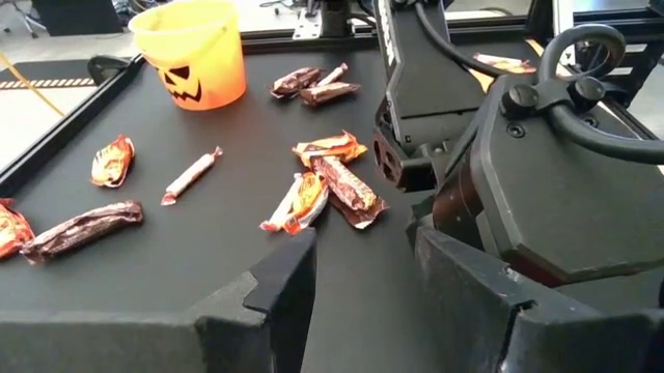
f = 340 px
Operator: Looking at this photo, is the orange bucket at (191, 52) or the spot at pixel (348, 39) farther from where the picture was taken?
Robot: The spot at pixel (348, 39).
